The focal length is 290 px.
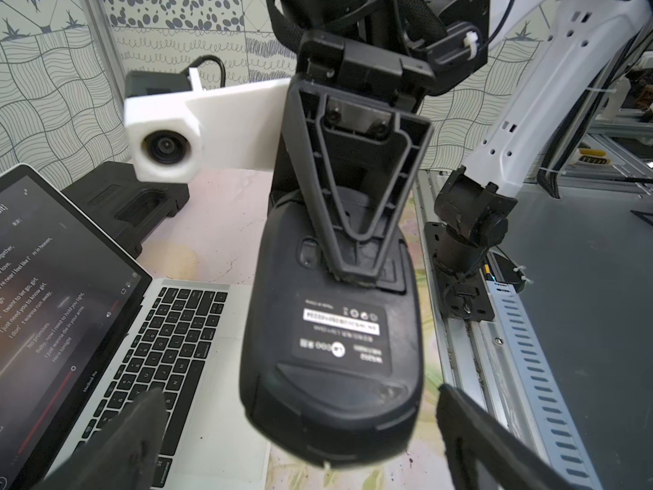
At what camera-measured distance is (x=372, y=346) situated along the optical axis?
0.085 m

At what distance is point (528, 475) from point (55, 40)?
86.8cm

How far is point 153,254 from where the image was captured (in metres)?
0.479

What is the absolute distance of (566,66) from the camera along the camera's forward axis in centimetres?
31.9

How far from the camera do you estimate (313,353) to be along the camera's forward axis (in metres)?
0.080

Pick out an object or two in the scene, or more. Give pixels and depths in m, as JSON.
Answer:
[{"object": "black mouse", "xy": [333, 379], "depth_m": 0.077}]

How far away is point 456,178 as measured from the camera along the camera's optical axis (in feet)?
1.330

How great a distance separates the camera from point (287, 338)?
8.0cm

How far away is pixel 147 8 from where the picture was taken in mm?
596

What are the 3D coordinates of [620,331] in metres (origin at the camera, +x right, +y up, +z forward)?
(0.395, -0.109, 0.435)

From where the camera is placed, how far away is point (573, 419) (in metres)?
0.345

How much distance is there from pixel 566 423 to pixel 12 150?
906 millimetres

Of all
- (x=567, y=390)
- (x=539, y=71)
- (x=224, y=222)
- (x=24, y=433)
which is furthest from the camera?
(x=224, y=222)

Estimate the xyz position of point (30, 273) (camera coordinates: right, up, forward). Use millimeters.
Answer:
(-320, -29, 288)

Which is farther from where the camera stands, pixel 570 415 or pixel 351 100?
pixel 570 415

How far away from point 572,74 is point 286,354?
0.399m

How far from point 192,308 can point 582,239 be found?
2.240 feet

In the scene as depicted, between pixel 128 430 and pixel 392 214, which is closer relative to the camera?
pixel 128 430
